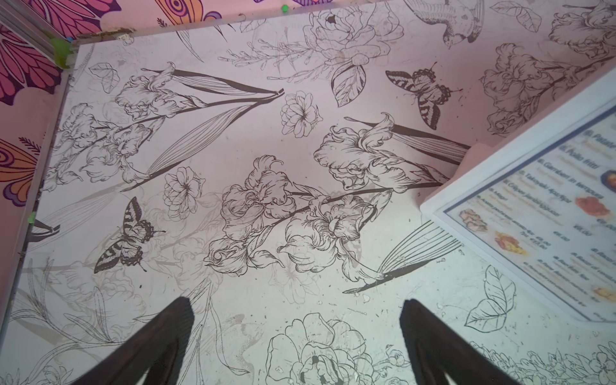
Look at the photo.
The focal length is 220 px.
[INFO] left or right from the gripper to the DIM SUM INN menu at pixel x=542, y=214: right
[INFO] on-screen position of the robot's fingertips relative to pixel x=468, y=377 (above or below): above
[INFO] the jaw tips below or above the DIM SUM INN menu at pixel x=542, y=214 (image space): below
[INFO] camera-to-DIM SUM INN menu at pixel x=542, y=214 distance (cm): 16.7
